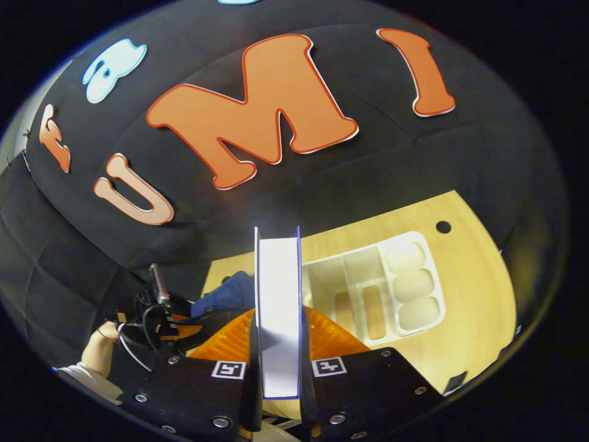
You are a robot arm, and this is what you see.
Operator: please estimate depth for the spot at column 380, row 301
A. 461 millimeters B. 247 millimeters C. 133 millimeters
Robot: A
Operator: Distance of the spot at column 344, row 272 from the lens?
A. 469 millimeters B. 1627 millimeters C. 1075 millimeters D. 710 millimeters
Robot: A
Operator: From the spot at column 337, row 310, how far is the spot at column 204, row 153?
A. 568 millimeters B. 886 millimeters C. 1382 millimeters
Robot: A
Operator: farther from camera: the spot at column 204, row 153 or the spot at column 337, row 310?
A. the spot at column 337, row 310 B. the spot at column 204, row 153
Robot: A
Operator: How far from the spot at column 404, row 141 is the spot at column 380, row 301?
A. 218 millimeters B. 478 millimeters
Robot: B
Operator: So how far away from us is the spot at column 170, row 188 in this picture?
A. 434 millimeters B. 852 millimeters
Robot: A
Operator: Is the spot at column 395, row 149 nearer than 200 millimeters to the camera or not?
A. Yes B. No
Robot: B
